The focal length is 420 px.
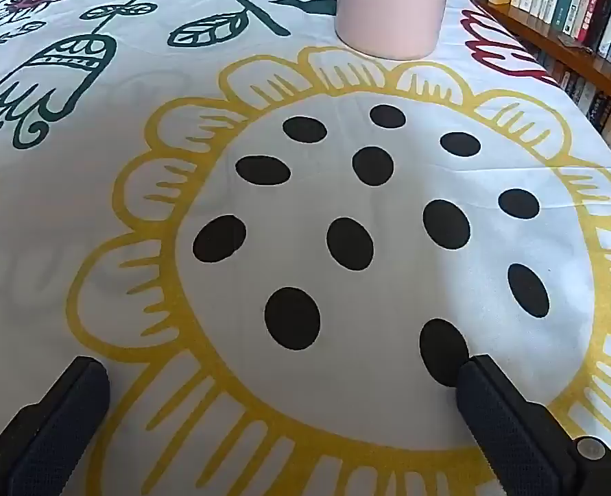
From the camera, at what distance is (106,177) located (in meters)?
0.156

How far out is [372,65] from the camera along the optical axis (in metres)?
0.211

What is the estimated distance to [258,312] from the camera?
0.124 m

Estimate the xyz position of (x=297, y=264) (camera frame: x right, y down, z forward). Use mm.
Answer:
(-3, 5, 134)

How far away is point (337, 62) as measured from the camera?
0.691ft

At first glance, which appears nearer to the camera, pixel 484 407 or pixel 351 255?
pixel 484 407

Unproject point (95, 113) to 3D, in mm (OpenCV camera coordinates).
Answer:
(-103, -67, 183)

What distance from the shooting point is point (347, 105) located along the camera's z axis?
0.611 ft

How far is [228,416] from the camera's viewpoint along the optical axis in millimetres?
105

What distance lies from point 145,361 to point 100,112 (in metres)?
0.134

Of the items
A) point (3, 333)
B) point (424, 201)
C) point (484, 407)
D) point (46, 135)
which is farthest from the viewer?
point (46, 135)

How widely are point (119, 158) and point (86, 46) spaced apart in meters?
0.135

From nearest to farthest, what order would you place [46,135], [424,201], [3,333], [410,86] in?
[3,333], [424,201], [46,135], [410,86]

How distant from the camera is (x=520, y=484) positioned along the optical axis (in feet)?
0.225

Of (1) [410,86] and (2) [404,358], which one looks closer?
(2) [404,358]

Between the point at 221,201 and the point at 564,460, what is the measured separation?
0.131m

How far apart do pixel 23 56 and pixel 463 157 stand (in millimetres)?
293

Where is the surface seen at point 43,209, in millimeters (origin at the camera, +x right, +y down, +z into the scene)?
(-104, -15, 145)

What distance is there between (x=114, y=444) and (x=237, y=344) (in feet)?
0.150

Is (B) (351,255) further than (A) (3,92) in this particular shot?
No

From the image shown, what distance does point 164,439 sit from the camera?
0.100 meters

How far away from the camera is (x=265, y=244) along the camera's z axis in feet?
0.454
